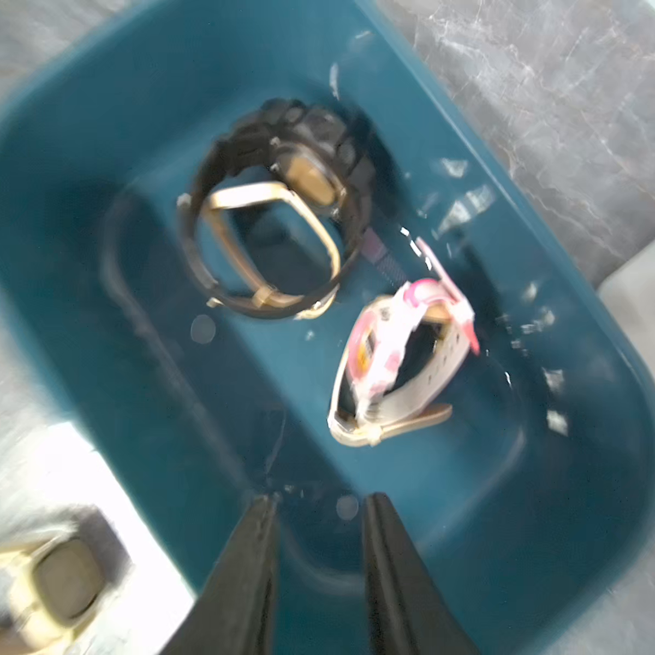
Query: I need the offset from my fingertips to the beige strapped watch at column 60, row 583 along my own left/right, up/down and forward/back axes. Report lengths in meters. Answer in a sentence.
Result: I'd say 0.111 m to the left, 0.077 m down and 0.030 m forward.
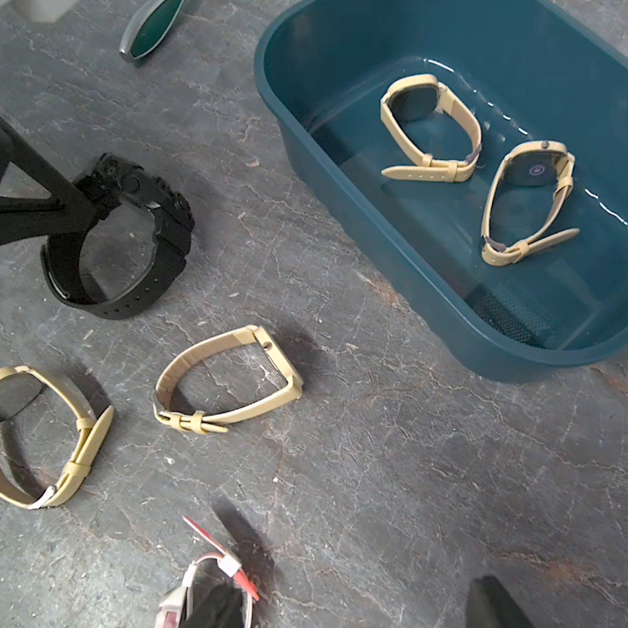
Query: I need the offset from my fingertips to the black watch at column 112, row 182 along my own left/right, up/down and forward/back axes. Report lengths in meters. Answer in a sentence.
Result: I'd say 0.130 m to the left, 0.068 m up and 0.186 m forward.
